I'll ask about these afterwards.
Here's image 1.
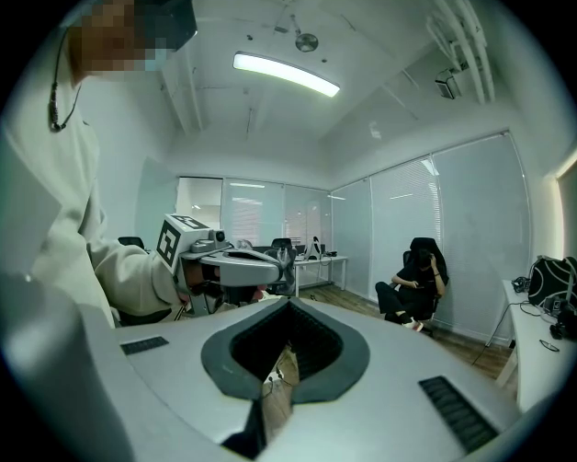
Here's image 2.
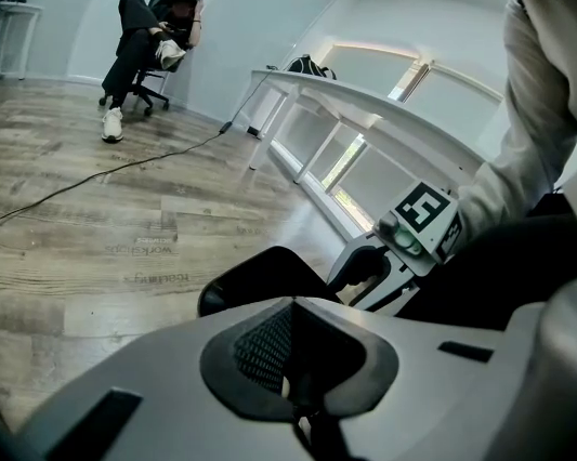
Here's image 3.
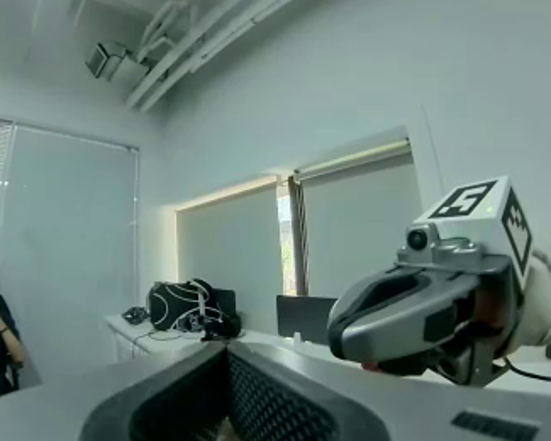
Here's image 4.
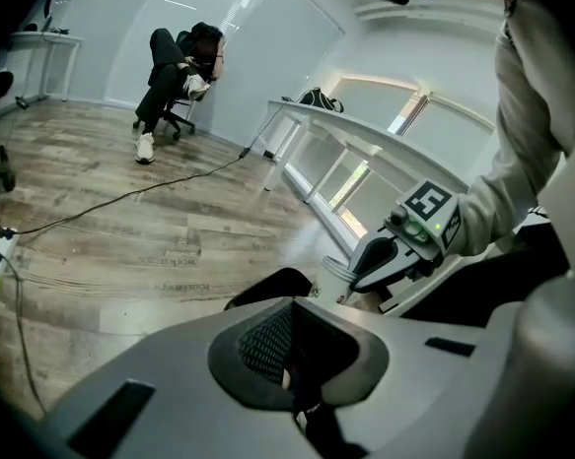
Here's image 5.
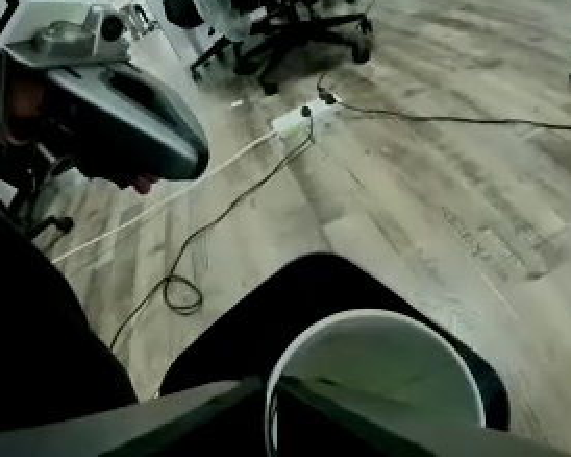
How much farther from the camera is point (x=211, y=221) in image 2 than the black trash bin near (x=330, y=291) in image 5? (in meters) 0.32 m
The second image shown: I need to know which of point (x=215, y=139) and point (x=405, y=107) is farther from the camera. point (x=215, y=139)
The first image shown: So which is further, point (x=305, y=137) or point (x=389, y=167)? point (x=305, y=137)
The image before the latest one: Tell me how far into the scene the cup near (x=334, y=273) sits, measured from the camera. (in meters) about 0.20 m
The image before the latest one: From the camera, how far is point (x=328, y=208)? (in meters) about 1.63 m
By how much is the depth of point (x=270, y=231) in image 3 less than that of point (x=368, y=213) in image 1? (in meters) 0.60 m
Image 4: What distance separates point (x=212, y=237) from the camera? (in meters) about 0.57 m
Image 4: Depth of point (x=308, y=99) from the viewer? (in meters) about 1.22 m
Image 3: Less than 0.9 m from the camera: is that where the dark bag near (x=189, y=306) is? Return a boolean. false
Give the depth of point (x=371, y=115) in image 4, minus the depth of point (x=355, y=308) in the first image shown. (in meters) -0.75 m
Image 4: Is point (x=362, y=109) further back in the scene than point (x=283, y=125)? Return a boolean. false
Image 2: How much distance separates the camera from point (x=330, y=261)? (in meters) about 0.89 m
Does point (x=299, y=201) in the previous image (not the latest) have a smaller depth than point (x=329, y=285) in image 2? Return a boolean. false
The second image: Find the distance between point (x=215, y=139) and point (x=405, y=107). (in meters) about 1.34 m
